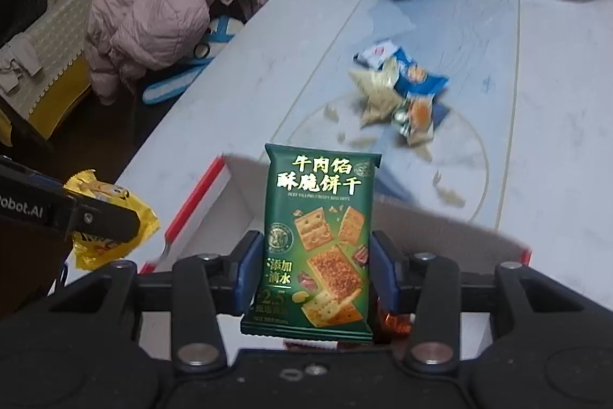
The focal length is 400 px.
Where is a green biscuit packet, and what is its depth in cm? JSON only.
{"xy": [315, 290], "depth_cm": 13.3}
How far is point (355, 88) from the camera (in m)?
0.544
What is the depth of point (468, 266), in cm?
30.9
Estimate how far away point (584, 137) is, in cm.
42.3
